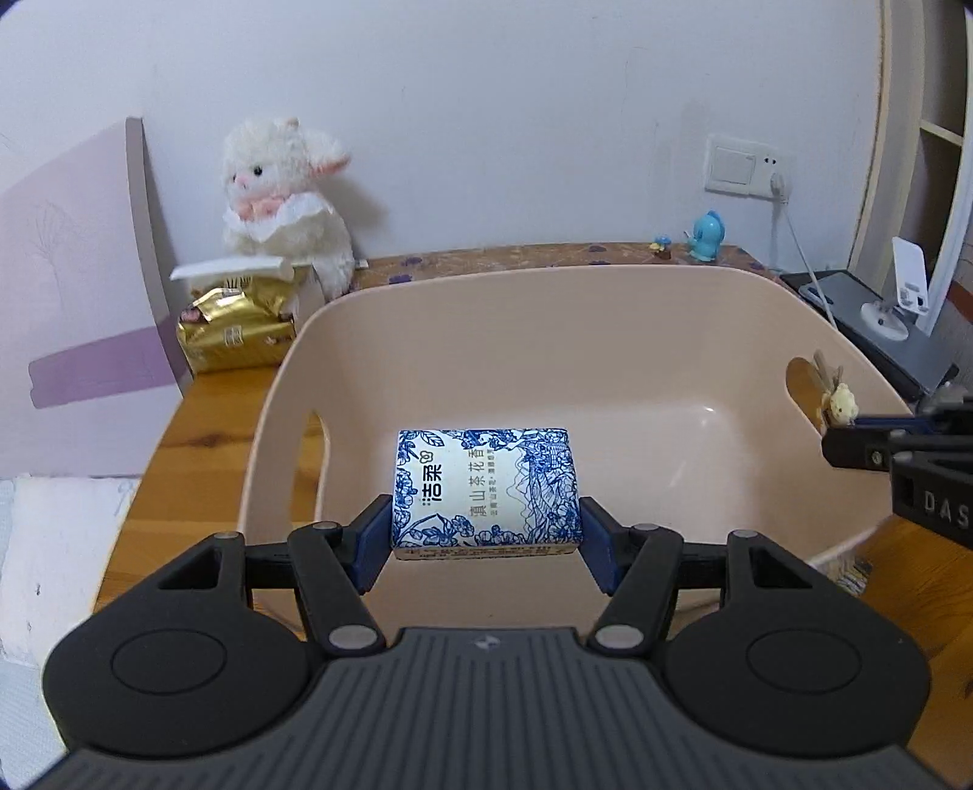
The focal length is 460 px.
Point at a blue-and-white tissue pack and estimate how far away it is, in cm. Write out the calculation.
Pixel: (486, 489)
Edges: (391, 495), (578, 492)
Apparent size = √((578 - 391)² + (495 - 492)²) = 187 px
Real size ≈ 6.1 cm
Depth = focal length × real size / apparent size = 460 × 6.1 / 187 = 15.0 cm
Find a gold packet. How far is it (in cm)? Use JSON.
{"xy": [234, 331], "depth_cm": 37.5}
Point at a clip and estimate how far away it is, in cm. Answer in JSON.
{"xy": [836, 395], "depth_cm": 15.7}
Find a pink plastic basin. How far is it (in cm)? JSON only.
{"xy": [547, 291], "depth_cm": 26.4}
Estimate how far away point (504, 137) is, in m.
0.503
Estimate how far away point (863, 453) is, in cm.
13.5
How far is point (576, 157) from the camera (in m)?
0.529
